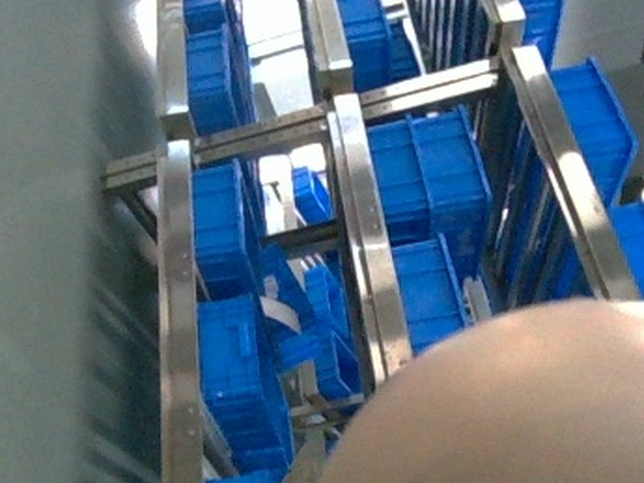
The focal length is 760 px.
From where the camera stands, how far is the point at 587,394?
7.0cm

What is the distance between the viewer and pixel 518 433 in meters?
0.07

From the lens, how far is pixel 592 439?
67 millimetres

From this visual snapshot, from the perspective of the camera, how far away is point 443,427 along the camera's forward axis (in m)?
0.07

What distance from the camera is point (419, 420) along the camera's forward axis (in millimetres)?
75
